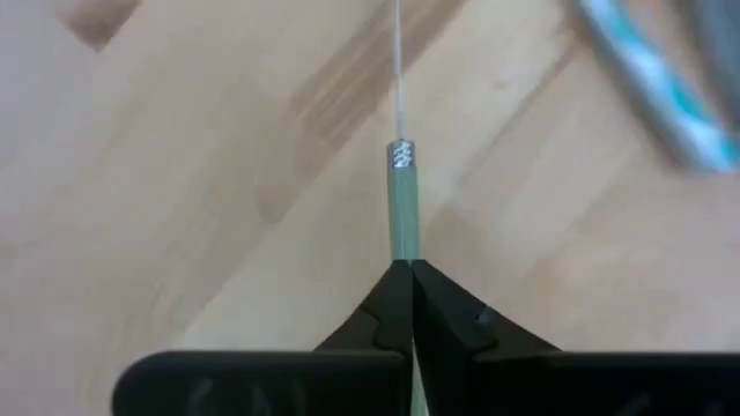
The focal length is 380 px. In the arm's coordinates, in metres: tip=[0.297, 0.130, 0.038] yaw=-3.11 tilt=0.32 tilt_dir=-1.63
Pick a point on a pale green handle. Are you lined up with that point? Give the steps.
Pale green handle: at (401, 214)
Going straight down, the gripper lands at: (395, 252)
Error right in the image ≈ 0.002 m
Error up in the image ≈ 0.015 m
Image right, in the arm's axes = (cos(yaw), sin(yaw)) = (cos(-3.11), sin(-3.11)) = (-1.000, -0.032)
Image up, in the arm's axes = (-sin(yaw), cos(yaw)) = (0.032, -1.000)
Move = error right × image right + error up × image up = 0.002 × (-1.000, -0.032) + 0.015 × (0.032, -1.000) = (-0.002, -0.015) m
Goal = tip + move = (0.297, 0.130) + (-0.002, -0.015) = (0.295, 0.115) m
Distance to move = √((-0.002)² + (-0.015)²) = 0.015 m
Lined up (within 0.02 m)? 0.015 < 0.02, so yes
